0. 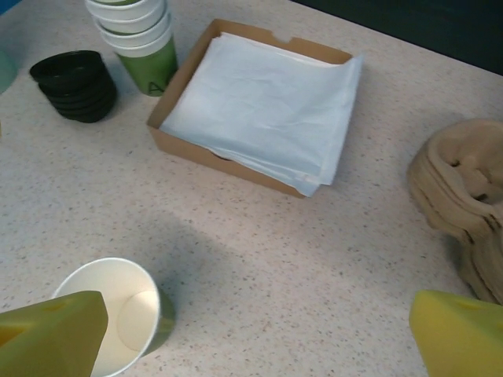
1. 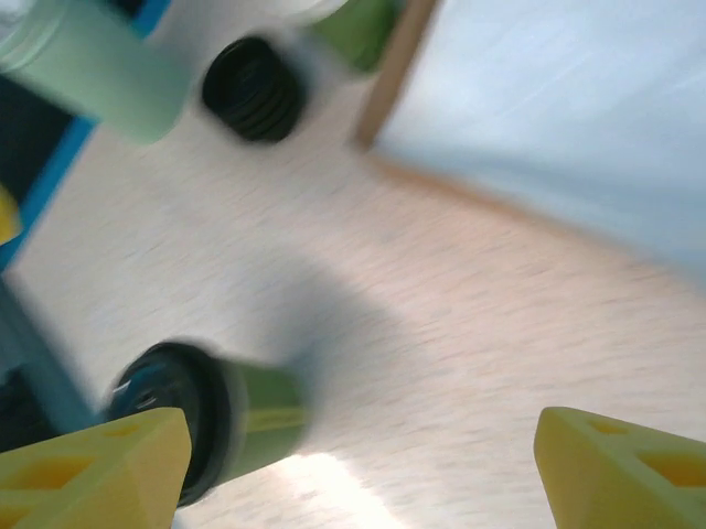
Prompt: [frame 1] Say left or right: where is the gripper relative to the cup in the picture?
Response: right

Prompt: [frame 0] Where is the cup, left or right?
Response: left

